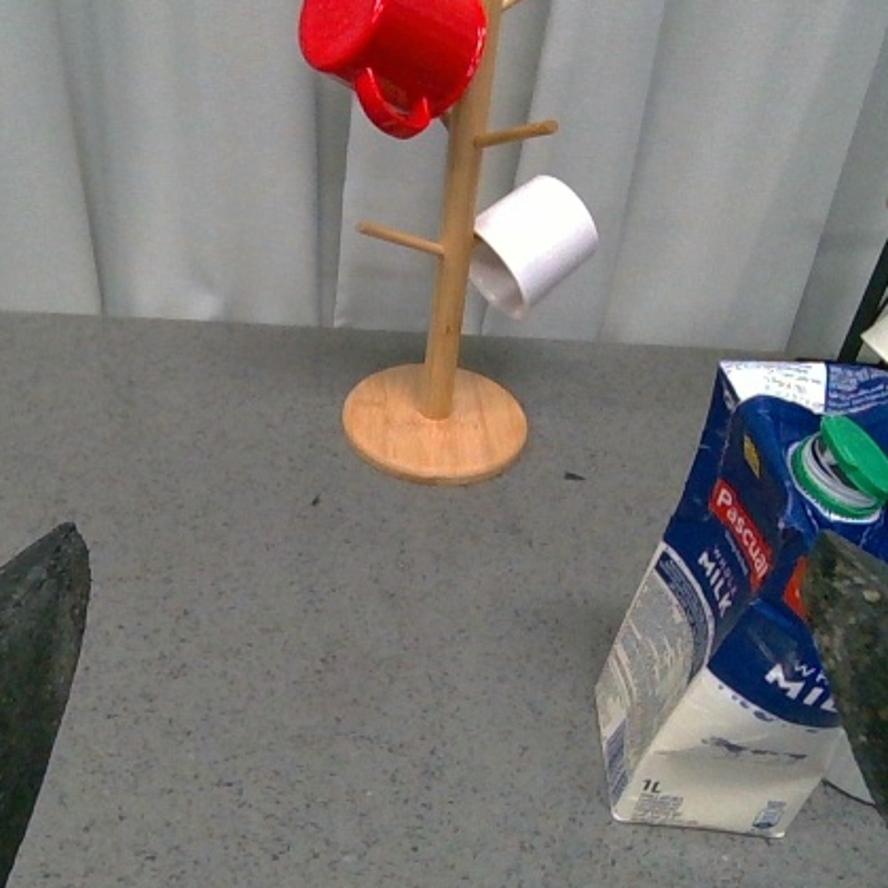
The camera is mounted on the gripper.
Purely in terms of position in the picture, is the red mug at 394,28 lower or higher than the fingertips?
In the picture, the red mug at 394,28 appears higher than the fingertips.
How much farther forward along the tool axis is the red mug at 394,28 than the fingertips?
34.6 centimetres or so.
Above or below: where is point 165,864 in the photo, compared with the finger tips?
Point 165,864 appears below the finger tips in the photo.
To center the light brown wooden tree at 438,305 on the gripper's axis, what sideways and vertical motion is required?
The gripper should go 3.9 centimetres right and 14.6 centimetres down.
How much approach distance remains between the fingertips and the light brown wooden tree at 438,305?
The light brown wooden tree at 438,305: 41.3 centimetres.
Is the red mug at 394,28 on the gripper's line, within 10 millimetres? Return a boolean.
false
